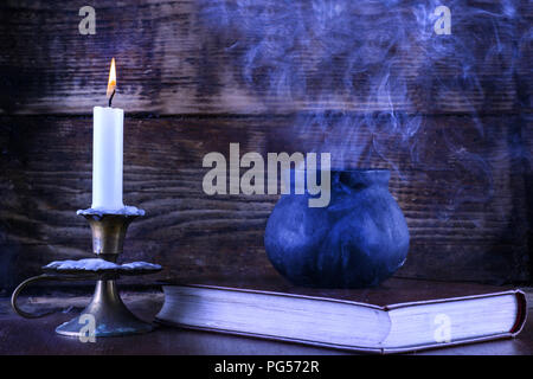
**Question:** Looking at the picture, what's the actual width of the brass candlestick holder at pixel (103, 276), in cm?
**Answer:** ~8.3 cm.

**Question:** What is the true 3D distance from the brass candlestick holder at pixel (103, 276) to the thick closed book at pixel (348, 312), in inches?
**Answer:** ~7.0 in.

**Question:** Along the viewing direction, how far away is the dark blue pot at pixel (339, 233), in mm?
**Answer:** ~741 mm.

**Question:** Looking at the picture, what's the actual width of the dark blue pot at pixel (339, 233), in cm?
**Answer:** ~10.1 cm.

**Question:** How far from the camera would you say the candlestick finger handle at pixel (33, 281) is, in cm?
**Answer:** ~73.2 cm.

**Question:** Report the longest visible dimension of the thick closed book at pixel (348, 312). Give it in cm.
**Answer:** ~25.3 cm.

